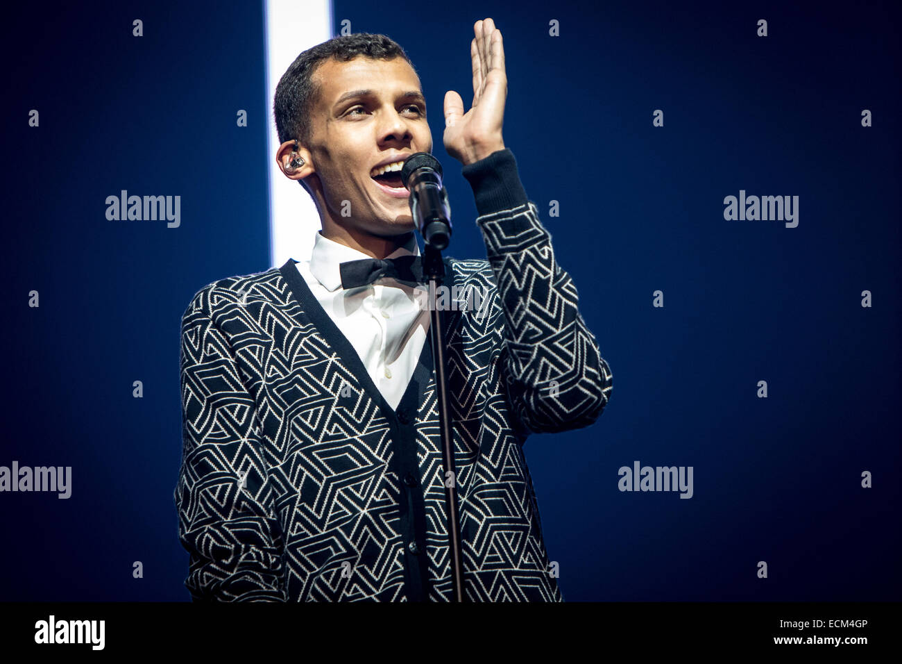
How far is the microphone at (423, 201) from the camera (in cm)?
318.5
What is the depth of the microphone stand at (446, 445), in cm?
312.1
